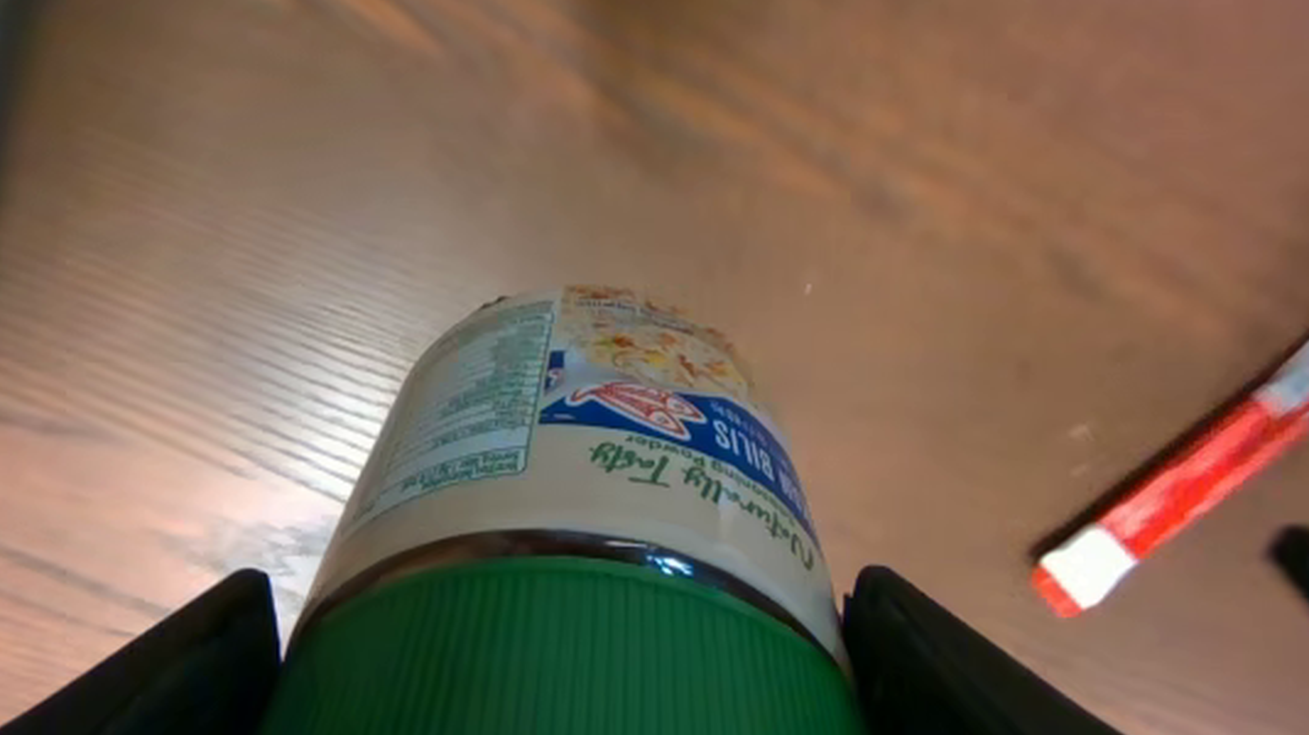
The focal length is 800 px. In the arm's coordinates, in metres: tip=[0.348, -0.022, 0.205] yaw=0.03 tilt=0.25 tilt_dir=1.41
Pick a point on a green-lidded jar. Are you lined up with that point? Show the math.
Green-lidded jar: at (567, 618)
Spot straight below the gripper: (513, 299)
Gap right in the picture ≈ 0.002 m
Gap up in the picture ≈ 0.015 m (measured in the arm's xy plane; from this camera angle, the point appears below the landing spot)
Picture right, in the arm's axes = (cos(yaw), sin(yaw)) = (cos(0.03), sin(0.03)) = (1.000, 0.030)
Picture up, in the arm's axes = (-sin(yaw), cos(yaw)) = (-0.030, 1.000)
Move = gap right × picture right + gap up × picture up = 0.002 × (1.000, 0.030) + 0.015 × (-0.030, 1.000) = (0.002, 0.015) m
Target = tip + move = (0.348, -0.022) + (0.002, 0.015) = (0.350, -0.007) m
Length of the move = √(0.002² + 0.015²) = 0.015 m
Lined up (within 0.02 m)? 0.015 < 0.02, so yes
